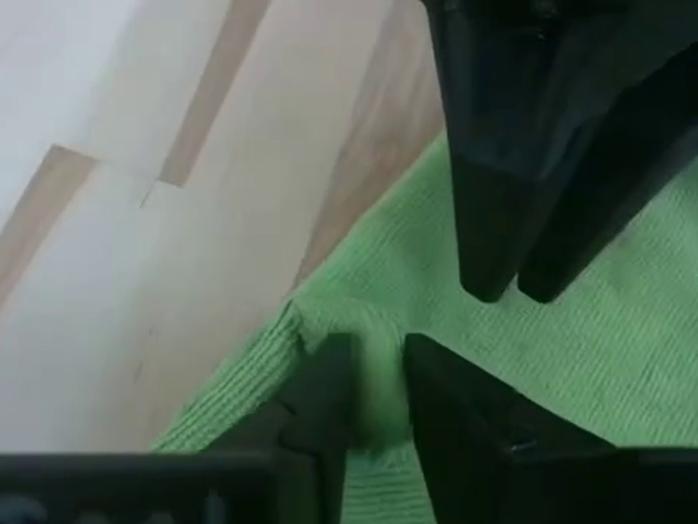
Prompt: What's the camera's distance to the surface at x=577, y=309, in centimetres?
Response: 16.1 cm

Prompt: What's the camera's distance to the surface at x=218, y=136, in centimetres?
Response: 16.1 cm

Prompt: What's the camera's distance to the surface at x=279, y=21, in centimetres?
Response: 18.1 cm

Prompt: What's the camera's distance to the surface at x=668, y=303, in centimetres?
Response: 17.0 cm

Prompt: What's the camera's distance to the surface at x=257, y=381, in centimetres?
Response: 11.9 cm

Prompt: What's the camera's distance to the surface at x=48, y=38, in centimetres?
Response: 16.0 cm

